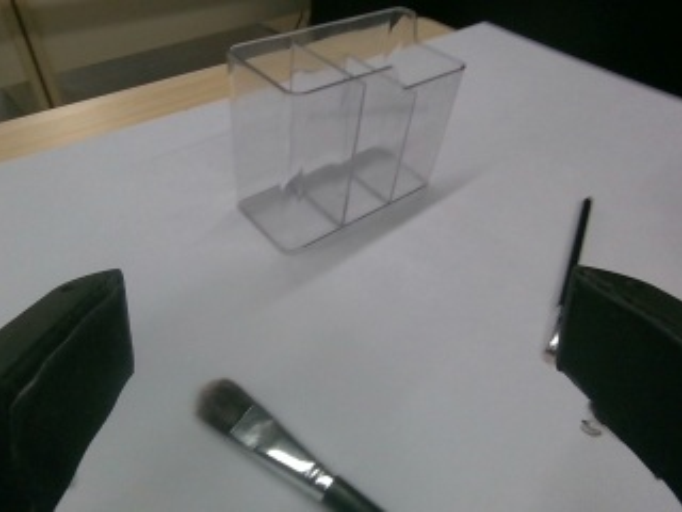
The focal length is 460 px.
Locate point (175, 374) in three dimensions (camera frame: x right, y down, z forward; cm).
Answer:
(-7.6, 5.5, 20.7)

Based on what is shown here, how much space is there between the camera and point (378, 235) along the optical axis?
0.288m

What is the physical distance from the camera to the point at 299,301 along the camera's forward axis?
24.6 centimetres

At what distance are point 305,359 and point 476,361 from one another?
0.084 meters

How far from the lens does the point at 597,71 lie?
1.628 ft

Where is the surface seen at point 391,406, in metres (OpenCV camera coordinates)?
(0.022, 0.068, 0.211)

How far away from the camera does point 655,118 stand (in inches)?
17.13

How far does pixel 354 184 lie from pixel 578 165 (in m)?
0.201

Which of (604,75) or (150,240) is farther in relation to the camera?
(604,75)

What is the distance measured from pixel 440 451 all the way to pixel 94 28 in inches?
58.11

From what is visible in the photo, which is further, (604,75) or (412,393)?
(604,75)

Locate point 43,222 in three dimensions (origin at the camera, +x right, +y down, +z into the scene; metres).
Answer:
(-0.178, -0.020, 0.261)

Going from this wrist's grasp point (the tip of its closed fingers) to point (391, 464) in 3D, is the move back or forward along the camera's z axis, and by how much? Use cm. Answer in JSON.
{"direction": "forward", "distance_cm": 7.9}

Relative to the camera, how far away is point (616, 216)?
1.082 ft

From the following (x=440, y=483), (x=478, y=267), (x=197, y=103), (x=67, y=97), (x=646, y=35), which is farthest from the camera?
(x=67, y=97)

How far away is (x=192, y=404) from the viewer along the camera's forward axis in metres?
0.198

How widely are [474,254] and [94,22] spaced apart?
1.392 m

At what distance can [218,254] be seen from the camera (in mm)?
262

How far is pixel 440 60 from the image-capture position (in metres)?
0.284

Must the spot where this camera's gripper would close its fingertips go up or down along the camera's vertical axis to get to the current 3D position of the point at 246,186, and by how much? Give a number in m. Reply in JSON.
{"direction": "up", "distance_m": 0.049}

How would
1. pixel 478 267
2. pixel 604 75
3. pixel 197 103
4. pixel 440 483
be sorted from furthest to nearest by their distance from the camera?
pixel 604 75
pixel 197 103
pixel 478 267
pixel 440 483

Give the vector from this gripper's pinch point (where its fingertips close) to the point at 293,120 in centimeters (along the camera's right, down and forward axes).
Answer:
(-2.1, -6.9, 9.5)

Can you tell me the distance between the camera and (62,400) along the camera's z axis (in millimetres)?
64

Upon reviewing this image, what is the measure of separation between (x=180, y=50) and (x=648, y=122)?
4.844ft

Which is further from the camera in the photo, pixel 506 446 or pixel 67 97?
pixel 67 97

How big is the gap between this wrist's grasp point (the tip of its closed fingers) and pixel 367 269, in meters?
0.154

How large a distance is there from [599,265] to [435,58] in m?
0.160
